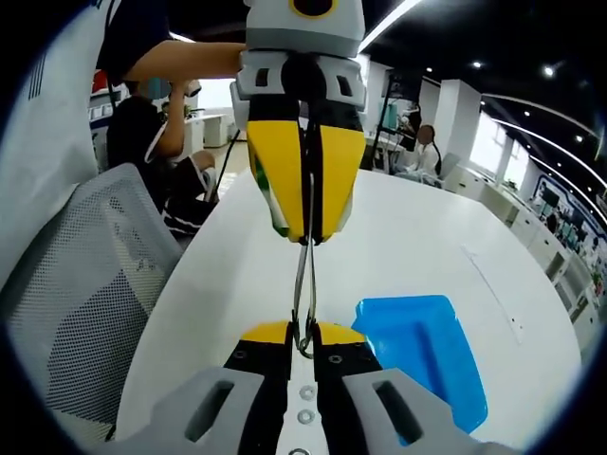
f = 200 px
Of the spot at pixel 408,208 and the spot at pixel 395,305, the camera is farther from the spot at pixel 408,208.
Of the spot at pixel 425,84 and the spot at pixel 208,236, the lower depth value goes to the spot at pixel 208,236.
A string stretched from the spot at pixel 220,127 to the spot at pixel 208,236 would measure 3962 millimeters.
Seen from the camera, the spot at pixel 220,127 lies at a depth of 3317 millimeters.
